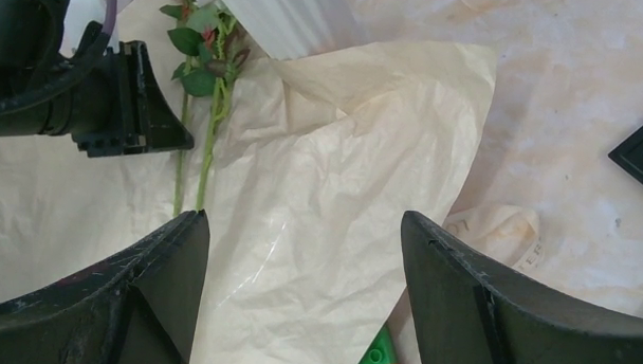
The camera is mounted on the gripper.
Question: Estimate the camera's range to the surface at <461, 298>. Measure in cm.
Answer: 9.2

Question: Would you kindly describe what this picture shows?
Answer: A large, crumpled cream sheet lies on a pale mottled surface with long-stemmed greenery on it, while dark gripper fingers reach in from the bottom and a black device with a cable is at the upper left.

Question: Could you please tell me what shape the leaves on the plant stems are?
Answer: The leaves are roughly oval with pointed tips.

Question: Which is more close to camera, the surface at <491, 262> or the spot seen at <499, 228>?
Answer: surface at <491, 262>

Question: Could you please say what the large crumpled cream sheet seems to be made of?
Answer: It seems to be made of paper or a thin, paper-like material.

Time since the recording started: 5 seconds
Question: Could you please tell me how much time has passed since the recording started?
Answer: 5 seconds have passed since the recording started.

